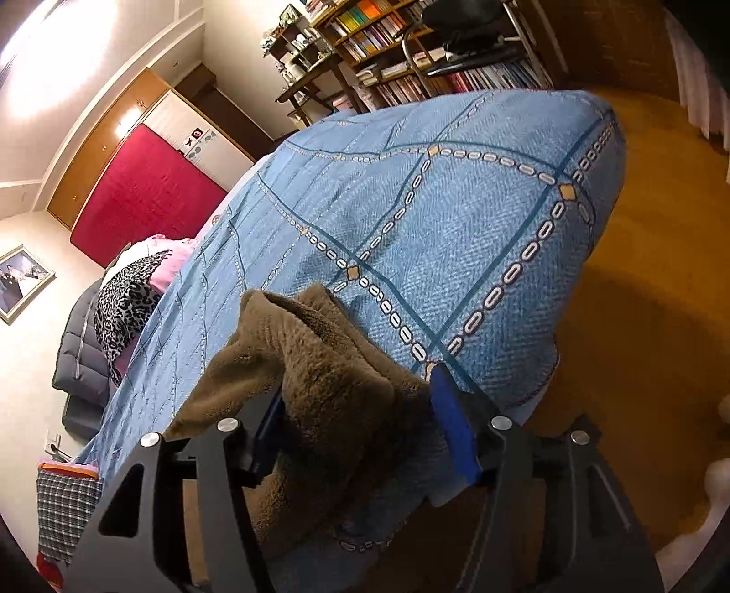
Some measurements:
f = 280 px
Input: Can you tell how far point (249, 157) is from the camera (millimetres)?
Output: 3475
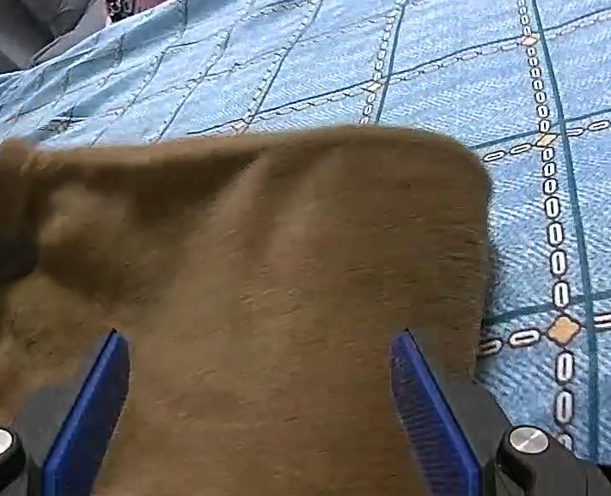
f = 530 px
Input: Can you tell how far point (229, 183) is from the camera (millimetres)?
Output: 233
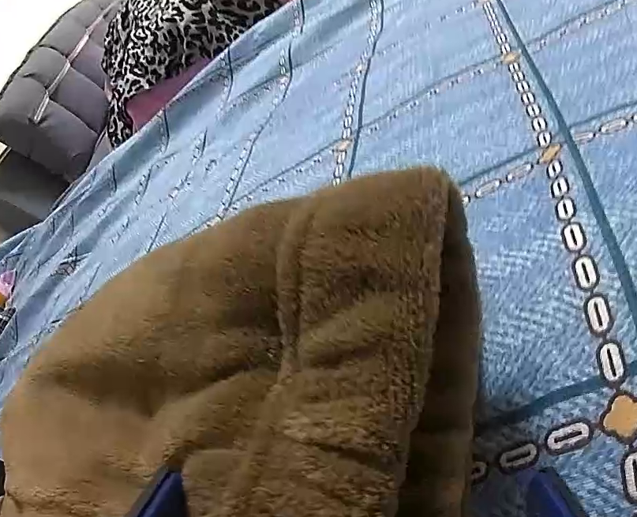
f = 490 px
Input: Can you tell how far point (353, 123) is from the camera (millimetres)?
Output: 358
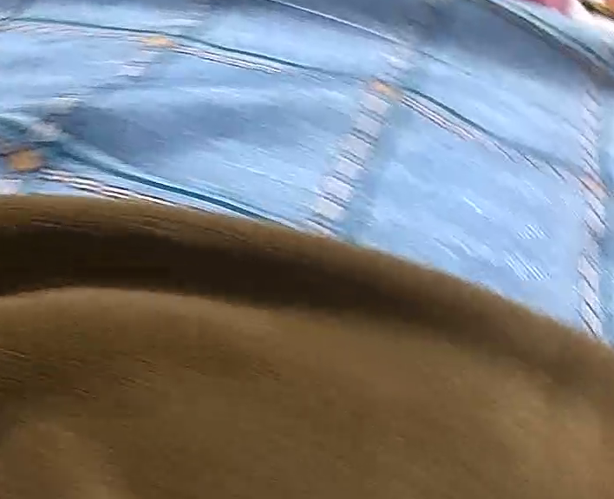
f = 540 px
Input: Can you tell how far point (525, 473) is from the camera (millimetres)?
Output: 153
